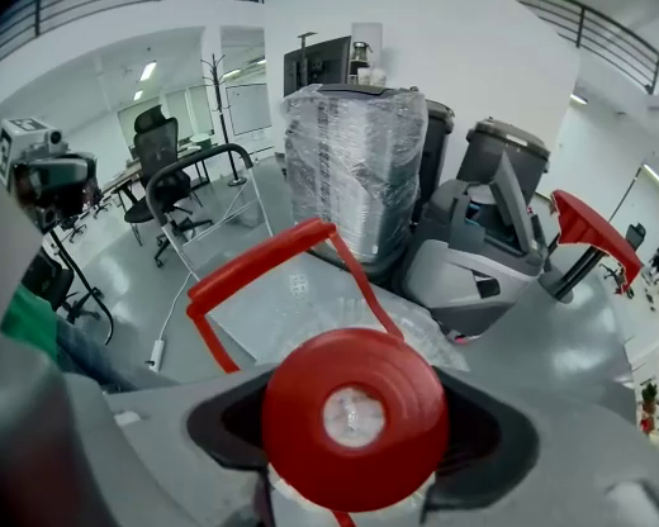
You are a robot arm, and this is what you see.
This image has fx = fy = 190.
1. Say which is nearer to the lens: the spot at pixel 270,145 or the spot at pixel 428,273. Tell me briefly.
The closer one is the spot at pixel 428,273.
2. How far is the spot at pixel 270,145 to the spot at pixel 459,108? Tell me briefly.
About 3536 mm apart.
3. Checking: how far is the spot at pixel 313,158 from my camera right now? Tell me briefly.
889 mm from the camera.
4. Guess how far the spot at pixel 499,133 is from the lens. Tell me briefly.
It's 784 mm away.
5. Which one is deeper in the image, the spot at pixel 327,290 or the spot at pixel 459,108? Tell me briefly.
It's the spot at pixel 459,108.
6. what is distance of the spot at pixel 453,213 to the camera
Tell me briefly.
Its depth is about 638 mm.
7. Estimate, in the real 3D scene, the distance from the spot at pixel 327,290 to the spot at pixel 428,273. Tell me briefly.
About 533 mm, straight-line.
